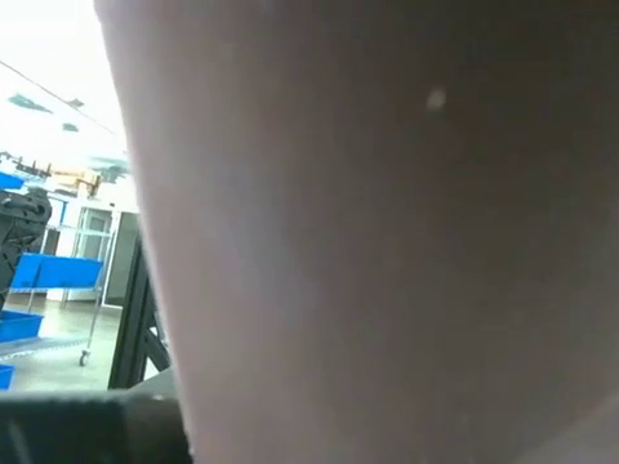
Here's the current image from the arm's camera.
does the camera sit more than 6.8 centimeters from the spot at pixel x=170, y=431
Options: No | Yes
No

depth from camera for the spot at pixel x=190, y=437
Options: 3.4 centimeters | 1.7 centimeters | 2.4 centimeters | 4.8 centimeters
4.8 centimeters

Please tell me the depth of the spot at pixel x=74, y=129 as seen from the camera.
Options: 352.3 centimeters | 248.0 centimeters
352.3 centimeters

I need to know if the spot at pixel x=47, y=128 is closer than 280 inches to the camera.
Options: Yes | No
Yes

